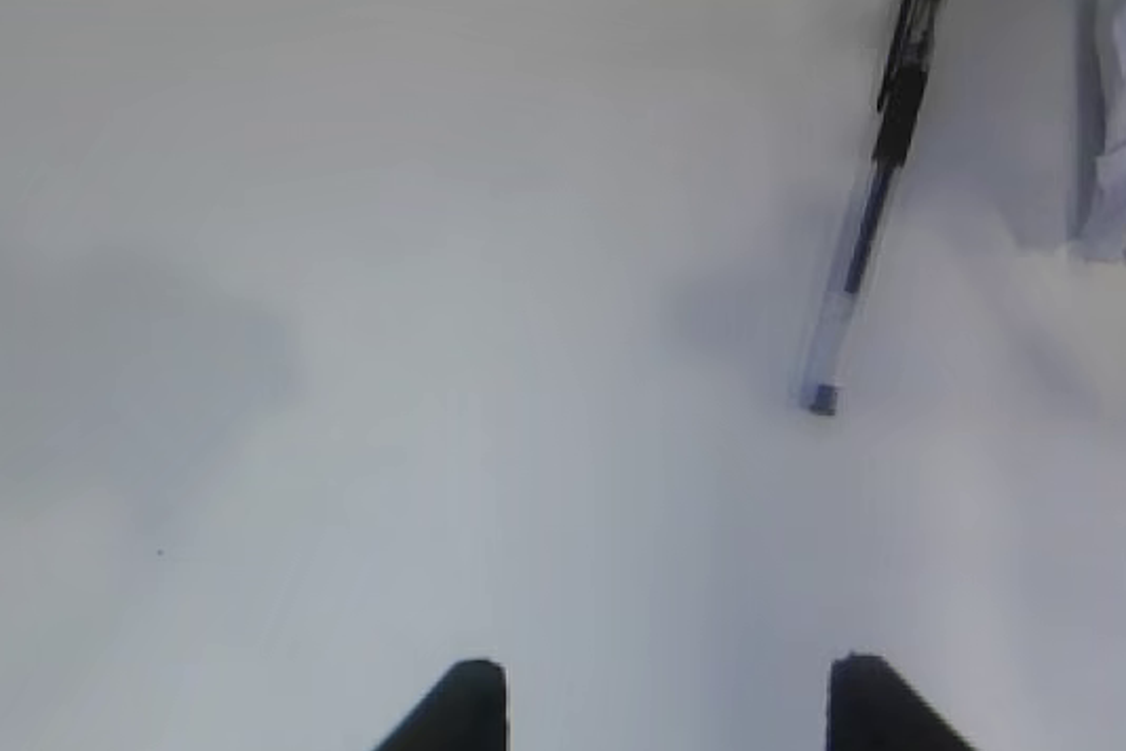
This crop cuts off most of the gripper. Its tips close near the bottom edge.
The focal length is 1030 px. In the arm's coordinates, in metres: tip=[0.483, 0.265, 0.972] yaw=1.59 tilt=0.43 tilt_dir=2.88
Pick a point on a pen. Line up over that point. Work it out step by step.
Pen: at (914, 34)
Where the gripper would land: (575, 594)
Offset right in the picture ~ 0.104 m
Offset up in the picture ~ 0.177 m
Picture right, in the arm's axes = (cos(yaw), sin(yaw)) = (cos(1.59), sin(1.59)) = (-0.019, 1.000)
Picture up, in the arm's axes = (-sin(yaw), cos(yaw)) = (-1.000, -0.019)
Move = offset right * picture right + offset up * picture up = 0.104 * (-0.019, 1.000) + 0.177 * (-1.000, -0.019) = (-0.179, 0.101) m
Goal = tip + move = (0.483, 0.265) + (-0.179, 0.101) = (0.304, 0.366) m
Length of the move = sqrt((-0.179)**2 + 0.101**2) = 0.206 m
Already lined up (within 0.02 m)? 0.206 >= 0.02, so no
